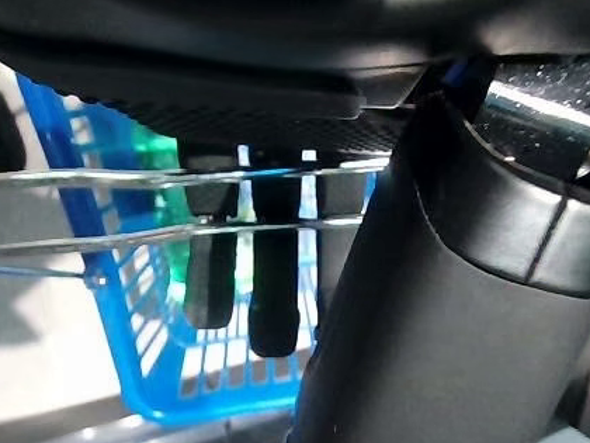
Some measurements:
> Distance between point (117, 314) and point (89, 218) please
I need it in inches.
2.3 in
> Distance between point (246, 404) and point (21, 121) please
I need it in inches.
14.4 in
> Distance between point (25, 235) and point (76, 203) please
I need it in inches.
11.8 in
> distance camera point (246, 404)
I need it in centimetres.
30.1 cm
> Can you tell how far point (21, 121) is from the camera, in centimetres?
47.4 cm
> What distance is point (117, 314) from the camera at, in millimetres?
259 mm
